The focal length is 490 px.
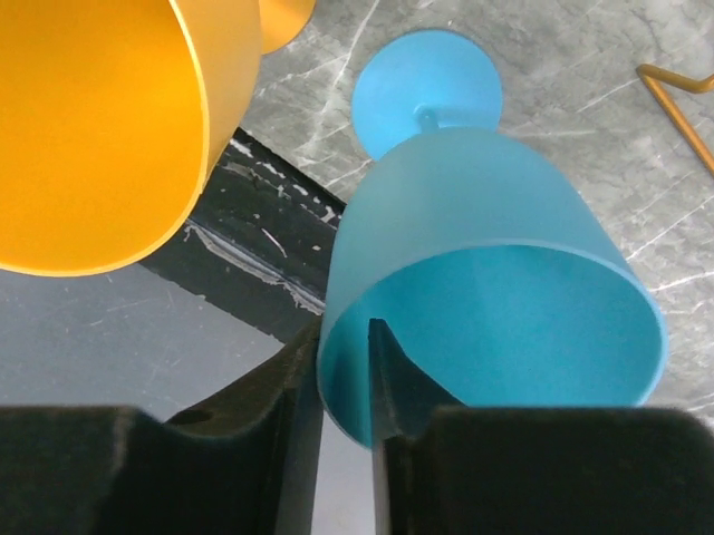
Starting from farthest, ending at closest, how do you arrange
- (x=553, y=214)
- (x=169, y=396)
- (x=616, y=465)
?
(x=169, y=396)
(x=553, y=214)
(x=616, y=465)

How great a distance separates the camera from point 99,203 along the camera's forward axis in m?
0.12

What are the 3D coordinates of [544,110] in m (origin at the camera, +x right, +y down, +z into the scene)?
(0.094, -0.079, 0.240)

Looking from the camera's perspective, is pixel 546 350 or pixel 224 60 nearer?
pixel 224 60

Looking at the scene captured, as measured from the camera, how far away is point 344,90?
0.24 meters

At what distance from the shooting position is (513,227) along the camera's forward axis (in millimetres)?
97

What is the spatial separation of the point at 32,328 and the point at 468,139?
374mm

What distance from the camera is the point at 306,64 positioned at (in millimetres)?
235

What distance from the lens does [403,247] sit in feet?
0.34

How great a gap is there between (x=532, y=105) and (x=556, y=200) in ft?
0.49

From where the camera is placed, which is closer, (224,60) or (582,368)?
(224,60)

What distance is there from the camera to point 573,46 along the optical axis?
0.22 meters

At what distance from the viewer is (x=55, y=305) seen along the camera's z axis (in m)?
0.35

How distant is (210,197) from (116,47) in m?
0.14

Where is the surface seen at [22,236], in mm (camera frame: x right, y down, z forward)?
(-74, -7, 108)

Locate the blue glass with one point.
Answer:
(486, 268)

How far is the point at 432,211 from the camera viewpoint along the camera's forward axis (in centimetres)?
10.9

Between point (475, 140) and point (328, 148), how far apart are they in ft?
0.46
